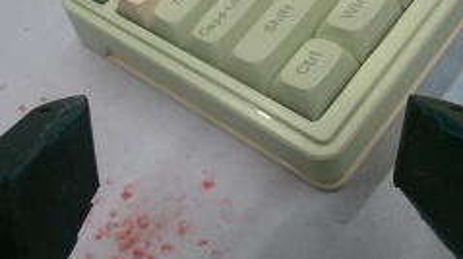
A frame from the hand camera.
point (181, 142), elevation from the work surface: 0 millimetres
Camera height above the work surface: 127 millimetres
